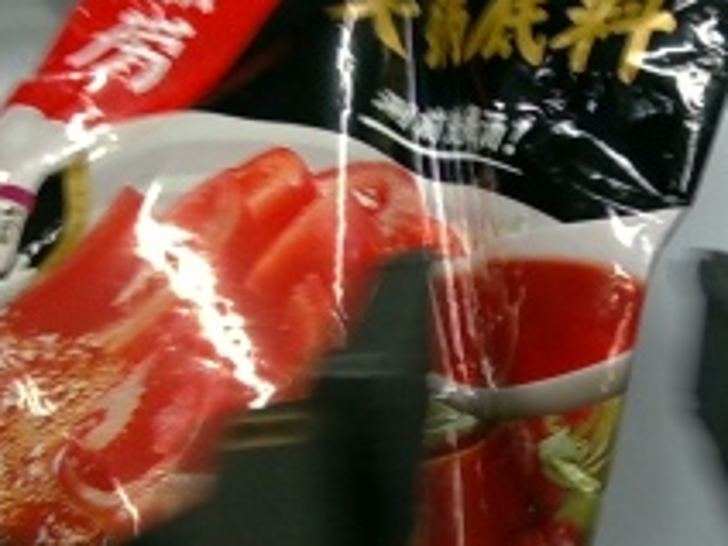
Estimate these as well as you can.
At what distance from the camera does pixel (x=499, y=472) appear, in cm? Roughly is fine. 9 cm
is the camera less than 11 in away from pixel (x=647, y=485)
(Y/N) Y
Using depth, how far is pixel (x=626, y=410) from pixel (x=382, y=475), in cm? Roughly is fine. 10 cm
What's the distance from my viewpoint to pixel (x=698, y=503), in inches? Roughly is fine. 5 in
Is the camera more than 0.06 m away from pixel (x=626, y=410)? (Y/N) Y
